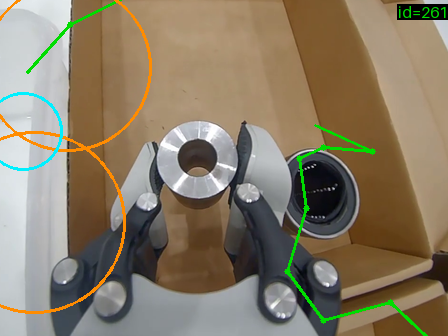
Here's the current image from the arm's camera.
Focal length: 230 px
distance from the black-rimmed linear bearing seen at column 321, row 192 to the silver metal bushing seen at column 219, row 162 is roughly 7.8 cm
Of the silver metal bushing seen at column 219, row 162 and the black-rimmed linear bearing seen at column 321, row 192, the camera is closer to the silver metal bushing.
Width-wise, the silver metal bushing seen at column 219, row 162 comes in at 3.8 cm.
